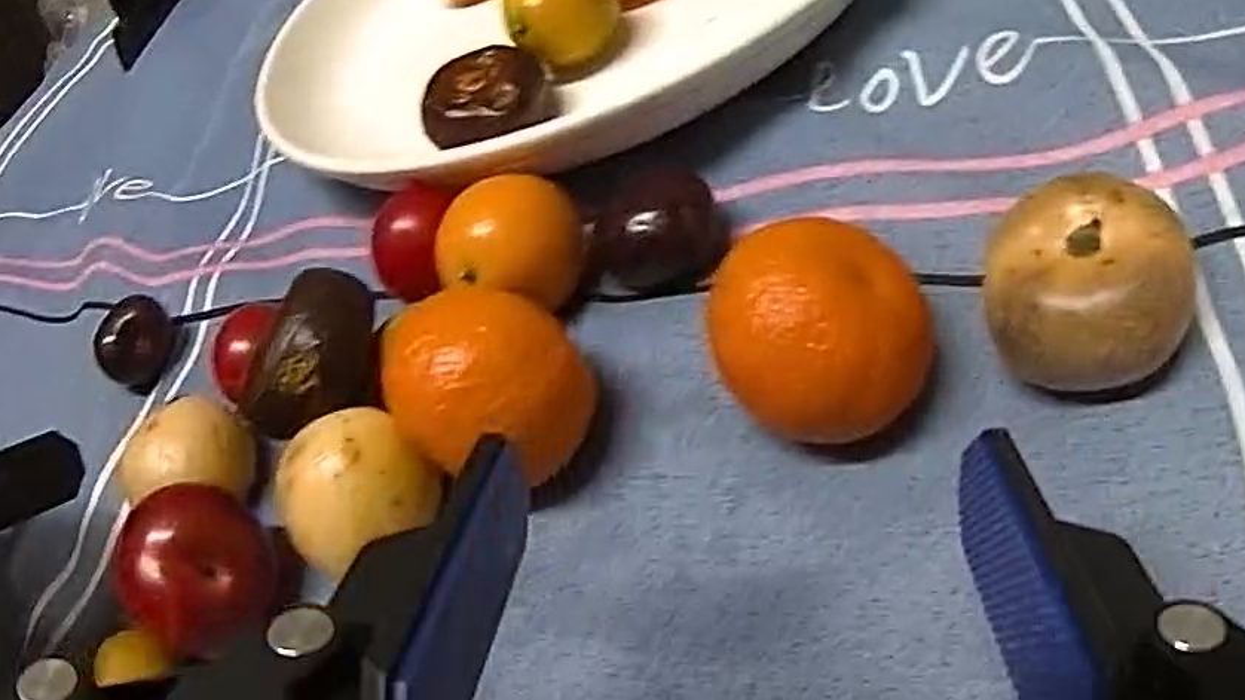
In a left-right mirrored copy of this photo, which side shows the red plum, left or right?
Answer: right
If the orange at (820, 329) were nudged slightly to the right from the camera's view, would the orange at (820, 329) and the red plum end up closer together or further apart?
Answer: further apart
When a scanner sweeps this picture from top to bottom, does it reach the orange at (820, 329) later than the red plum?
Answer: no
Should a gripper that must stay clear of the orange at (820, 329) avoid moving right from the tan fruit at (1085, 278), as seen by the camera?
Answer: no
